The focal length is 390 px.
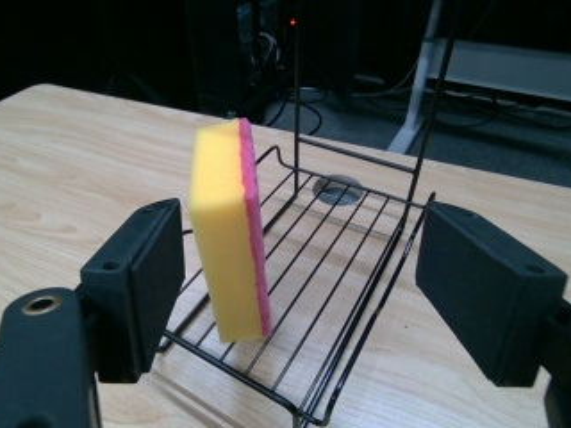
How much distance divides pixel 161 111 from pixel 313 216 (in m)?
0.30

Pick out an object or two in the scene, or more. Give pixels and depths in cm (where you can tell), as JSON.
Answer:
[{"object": "black wire rack", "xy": [338, 268]}, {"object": "yellow sponge", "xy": [227, 234], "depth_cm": 17.0}]

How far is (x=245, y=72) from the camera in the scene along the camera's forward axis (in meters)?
1.52

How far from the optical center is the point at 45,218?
37.3cm

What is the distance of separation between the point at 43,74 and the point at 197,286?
1284mm

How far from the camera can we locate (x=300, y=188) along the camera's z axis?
381 millimetres

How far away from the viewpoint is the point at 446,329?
0.887 feet

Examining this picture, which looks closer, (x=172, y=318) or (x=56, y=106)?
(x=172, y=318)

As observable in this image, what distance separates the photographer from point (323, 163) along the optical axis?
1.392 ft

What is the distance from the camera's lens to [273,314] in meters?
0.28

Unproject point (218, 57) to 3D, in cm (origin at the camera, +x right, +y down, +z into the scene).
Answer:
(-24.5, -57.0, 140.2)

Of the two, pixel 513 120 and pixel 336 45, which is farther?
pixel 513 120

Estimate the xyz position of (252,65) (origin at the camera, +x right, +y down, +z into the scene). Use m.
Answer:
(-0.143, -0.640, 1.658)

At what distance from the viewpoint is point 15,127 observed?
0.52m

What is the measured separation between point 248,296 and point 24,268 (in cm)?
24.2

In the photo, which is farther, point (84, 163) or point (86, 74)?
point (86, 74)

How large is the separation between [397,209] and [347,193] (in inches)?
1.94

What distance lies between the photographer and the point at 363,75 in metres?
1.93
